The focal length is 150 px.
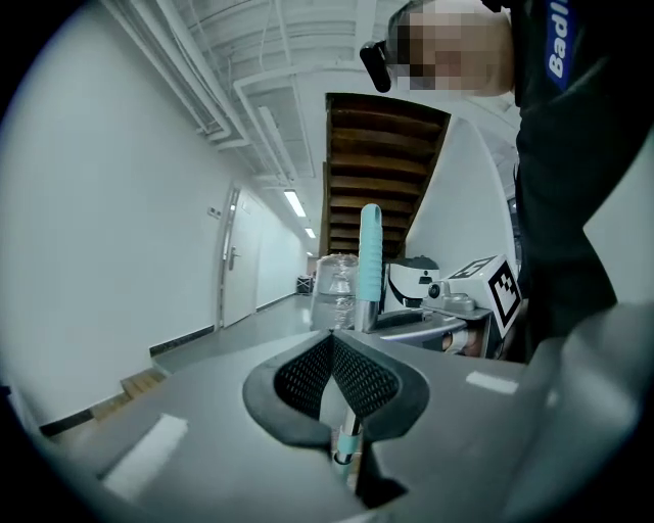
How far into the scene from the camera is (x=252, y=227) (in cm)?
235.2

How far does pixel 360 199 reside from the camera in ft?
6.245

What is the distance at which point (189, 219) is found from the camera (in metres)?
1.184

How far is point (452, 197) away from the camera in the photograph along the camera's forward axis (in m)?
1.311

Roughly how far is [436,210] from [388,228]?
2.454 feet

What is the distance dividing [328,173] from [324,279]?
1160 millimetres

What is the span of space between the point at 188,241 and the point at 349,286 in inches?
66.25

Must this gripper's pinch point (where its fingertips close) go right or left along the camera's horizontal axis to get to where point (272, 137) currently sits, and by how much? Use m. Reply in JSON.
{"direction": "left", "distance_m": 0.630}

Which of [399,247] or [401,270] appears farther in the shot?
[399,247]

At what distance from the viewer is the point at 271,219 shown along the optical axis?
3.090 metres

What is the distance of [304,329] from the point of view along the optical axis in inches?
83.33

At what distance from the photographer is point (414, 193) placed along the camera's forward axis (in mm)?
1681

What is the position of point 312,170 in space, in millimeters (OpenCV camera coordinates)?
(-242, -1184, 1975)

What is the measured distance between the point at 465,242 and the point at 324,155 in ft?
5.964

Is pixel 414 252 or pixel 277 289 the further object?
pixel 277 289

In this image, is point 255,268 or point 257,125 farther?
point 255,268

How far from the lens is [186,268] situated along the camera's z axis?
1.183 m

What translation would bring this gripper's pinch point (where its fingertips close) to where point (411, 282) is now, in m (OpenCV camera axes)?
(0.772, 0.211, 1.246)

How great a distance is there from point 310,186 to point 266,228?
3.920ft

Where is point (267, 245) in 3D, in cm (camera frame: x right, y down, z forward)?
(-126.6, -18.8, 298.9)

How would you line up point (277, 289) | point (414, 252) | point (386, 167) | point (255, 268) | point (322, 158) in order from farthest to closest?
1. point (277, 289)
2. point (255, 268)
3. point (414, 252)
4. point (322, 158)
5. point (386, 167)

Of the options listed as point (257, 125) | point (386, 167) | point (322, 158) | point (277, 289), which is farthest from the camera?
point (277, 289)

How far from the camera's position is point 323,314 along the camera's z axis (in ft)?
4.877

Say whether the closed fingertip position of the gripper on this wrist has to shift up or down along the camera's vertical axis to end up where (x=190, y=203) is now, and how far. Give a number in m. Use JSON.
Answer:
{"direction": "up", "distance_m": 0.559}

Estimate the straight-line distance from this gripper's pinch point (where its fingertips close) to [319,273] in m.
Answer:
1.507

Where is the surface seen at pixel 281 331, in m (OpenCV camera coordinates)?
(-0.667, 1.066, 1.951)

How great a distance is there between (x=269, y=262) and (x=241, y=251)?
3.429 ft
